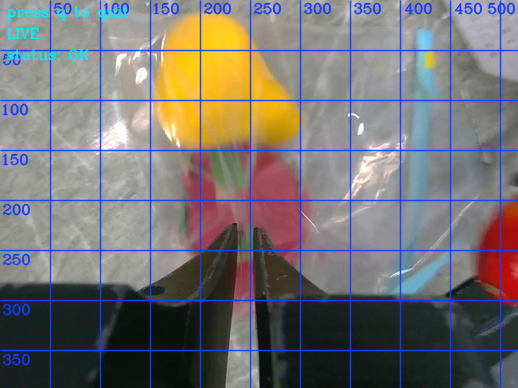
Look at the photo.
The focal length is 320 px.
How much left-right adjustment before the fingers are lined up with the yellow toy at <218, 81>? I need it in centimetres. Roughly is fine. 2 centimetres left
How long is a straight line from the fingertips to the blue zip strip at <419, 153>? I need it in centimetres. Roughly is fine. 22 centimetres
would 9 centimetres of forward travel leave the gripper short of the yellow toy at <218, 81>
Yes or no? Yes
